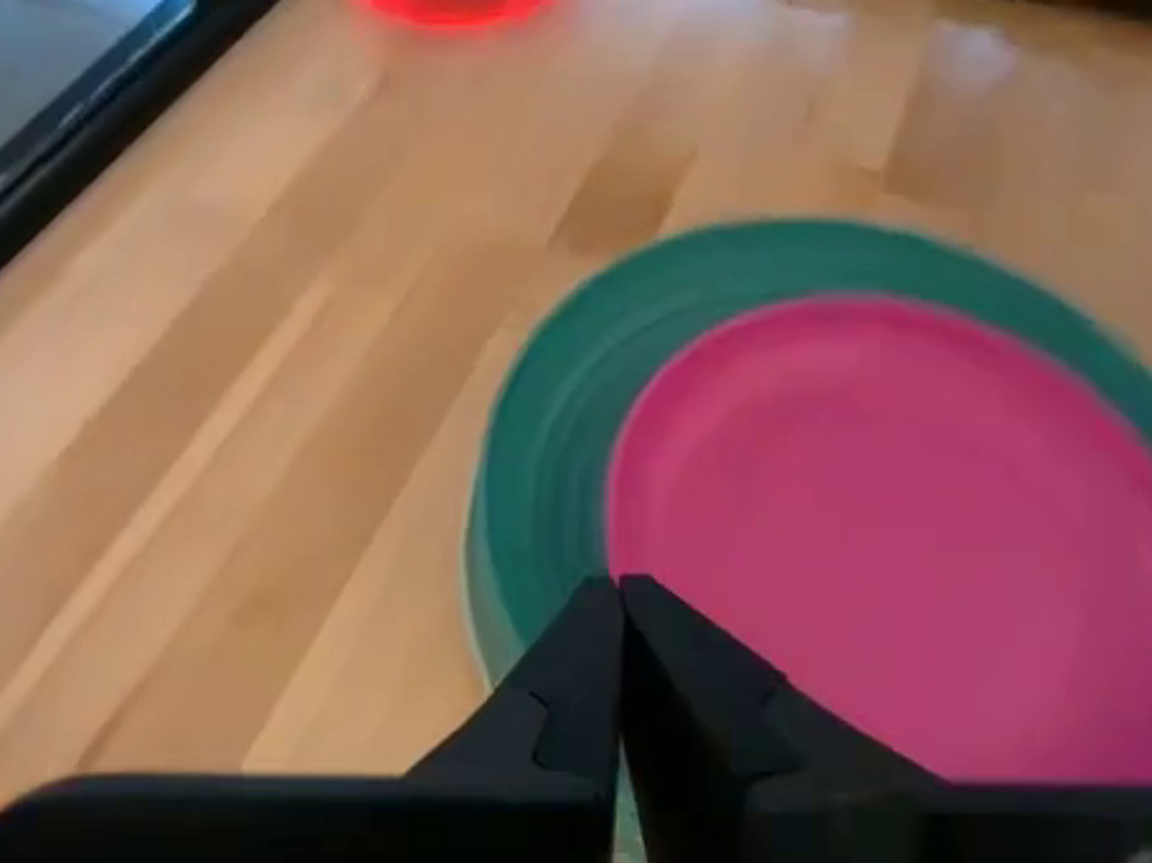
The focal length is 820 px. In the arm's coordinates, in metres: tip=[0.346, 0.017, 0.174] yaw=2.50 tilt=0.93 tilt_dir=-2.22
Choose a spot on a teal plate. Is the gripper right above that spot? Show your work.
Teal plate: at (721, 270)
Where the gripper would land: (568, 841)
Error right in the image ≈ 0.061 m
Error up in the image ≈ 0.191 m
Image right, in the arm's axes = (cos(yaw), sin(yaw)) = (cos(2.50), sin(2.50)) = (-0.801, 0.598)
Image up, in the arm's axes = (-sin(yaw), cos(yaw)) = (-0.598, -0.801)
Move = error right * image right + error up * image up = 0.061 * (-0.801, 0.598) + 0.191 * (-0.598, -0.801) = (-0.163, -0.117) m
Goal = tip + move = (0.346, 0.017) + (-0.163, -0.117) = (0.183, -0.100) m
Distance to move = sqrt((-0.163)^2 + (-0.117)^2) = 0.201 m
Lined up (within 0.02 m)? 0.201 >= 0.02, so no
